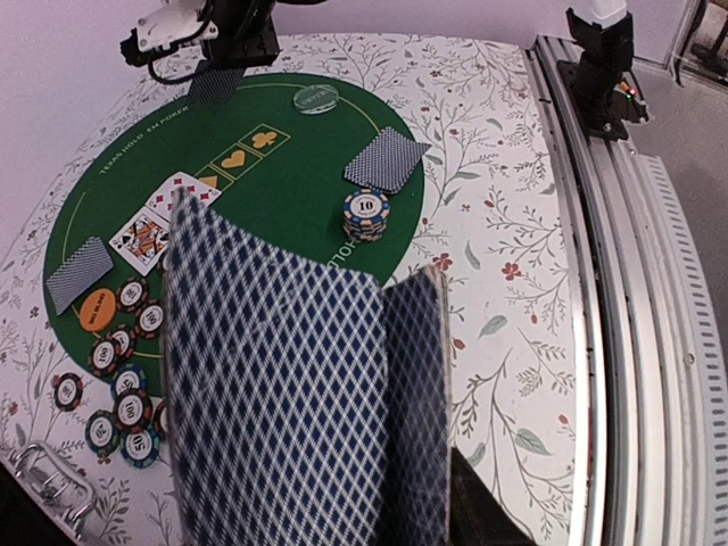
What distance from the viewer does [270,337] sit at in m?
0.064

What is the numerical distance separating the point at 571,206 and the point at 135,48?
466 mm

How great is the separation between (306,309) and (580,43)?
53.4 cm

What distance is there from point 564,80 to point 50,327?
0.755m

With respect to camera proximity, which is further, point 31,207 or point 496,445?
point 31,207

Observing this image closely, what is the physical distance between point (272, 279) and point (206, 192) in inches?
15.03

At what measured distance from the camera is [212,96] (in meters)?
0.375

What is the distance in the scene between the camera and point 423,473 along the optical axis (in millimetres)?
68

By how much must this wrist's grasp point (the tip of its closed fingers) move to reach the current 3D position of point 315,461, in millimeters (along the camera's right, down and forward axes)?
(-9, -16, -29)

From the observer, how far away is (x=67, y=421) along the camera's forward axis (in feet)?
0.896

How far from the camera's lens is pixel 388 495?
2.91 inches

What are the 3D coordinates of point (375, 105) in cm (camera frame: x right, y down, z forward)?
(1.9, -20.9, 46.9)

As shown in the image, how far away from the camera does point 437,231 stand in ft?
1.169

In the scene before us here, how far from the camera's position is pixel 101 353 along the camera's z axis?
30.2cm

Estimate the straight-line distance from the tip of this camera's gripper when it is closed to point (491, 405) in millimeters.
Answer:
206

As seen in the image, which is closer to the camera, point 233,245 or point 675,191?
point 233,245

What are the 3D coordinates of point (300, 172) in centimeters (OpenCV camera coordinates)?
(-6.6, -10.4, 40.9)

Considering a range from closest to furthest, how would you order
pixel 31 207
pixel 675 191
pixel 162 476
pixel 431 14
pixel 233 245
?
pixel 233 245 → pixel 162 476 → pixel 675 191 → pixel 31 207 → pixel 431 14

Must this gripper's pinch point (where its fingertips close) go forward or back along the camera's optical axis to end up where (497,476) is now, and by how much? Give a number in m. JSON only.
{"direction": "forward", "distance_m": 0.145}

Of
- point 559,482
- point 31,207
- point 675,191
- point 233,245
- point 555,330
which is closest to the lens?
point 233,245

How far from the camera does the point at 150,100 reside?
0.551m

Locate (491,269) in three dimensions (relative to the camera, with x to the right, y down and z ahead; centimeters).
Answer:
(11.6, 0.1, 33.0)

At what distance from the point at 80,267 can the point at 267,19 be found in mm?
330

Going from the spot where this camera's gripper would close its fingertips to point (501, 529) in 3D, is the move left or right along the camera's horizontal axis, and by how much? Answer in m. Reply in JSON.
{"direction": "right", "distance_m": 0.025}

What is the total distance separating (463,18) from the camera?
0.598m

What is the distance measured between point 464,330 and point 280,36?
625 mm

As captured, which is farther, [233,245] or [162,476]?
[162,476]
